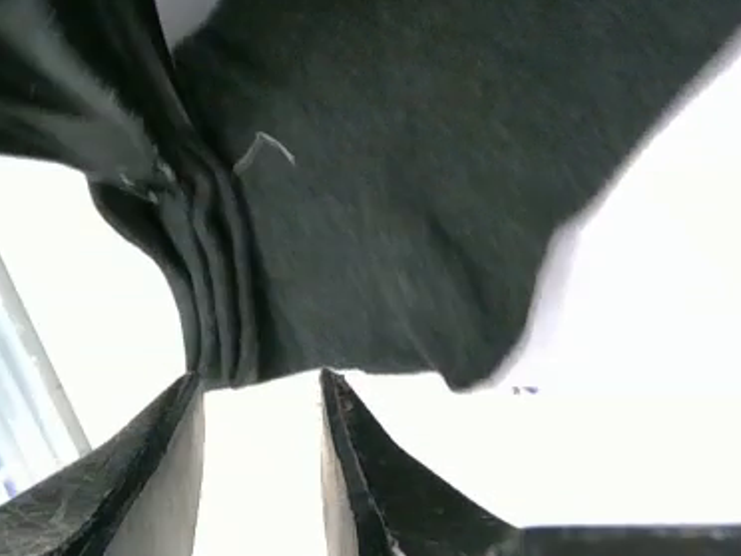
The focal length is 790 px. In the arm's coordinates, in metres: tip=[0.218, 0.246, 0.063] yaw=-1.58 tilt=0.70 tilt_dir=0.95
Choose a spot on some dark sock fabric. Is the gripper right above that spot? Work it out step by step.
Dark sock fabric: pixel (467, 10)
Spot straight below the gripper: (373, 301)
Gap right in the image ~ 0.014 m
Gap up in the image ~ 0.064 m
Image right, in the arm's axes = (cos(yaw), sin(yaw)) = (cos(-1.58), sin(-1.58)) = (-0.009, -1.000)
Image up, in the arm's axes = (-sin(yaw), cos(yaw)) = (1.000, -0.009)
Move = gap right * image right + gap up * image up = 0.014 * (-0.009, -1.000) + 0.064 * (1.000, -0.009) = (0.064, -0.015) m
Goal = tip + move = (0.218, 0.246) + (0.064, -0.015) = (0.282, 0.231) m
Length of the move = sqrt(0.064**2 + (-0.015)**2) = 0.066 m
Lined up (within 0.02 m)? 0.066 >= 0.02, so no
